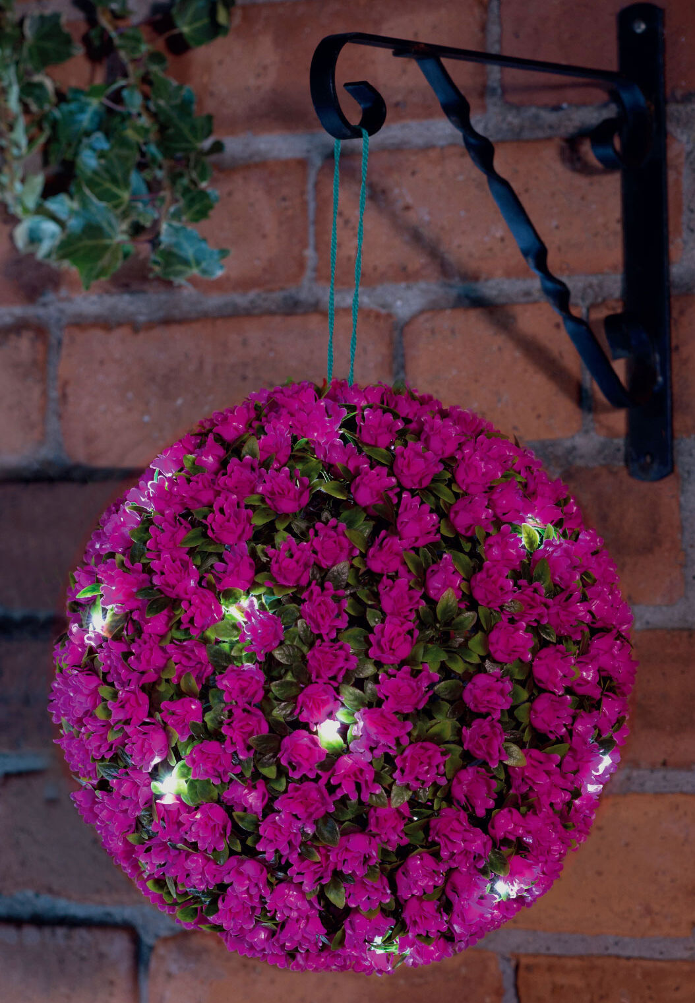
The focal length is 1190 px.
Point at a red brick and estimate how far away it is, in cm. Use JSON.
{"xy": [466, 217], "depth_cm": 75.3}
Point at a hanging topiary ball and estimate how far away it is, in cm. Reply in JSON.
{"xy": [343, 678], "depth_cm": 47.8}
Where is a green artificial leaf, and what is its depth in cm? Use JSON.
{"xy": [91, 242], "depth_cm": 75.1}
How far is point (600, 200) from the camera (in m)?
0.737
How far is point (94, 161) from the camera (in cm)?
75.5
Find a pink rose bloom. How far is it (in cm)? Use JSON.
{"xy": [405, 689], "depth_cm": 47.1}
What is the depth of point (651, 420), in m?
0.725
